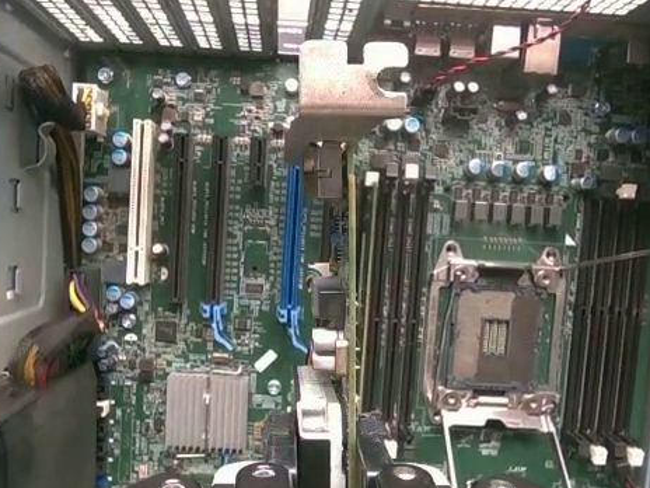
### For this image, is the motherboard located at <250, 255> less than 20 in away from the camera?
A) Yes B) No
A

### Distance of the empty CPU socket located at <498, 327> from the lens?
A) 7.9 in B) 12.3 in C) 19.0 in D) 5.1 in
B

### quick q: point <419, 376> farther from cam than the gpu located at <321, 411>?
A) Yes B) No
A

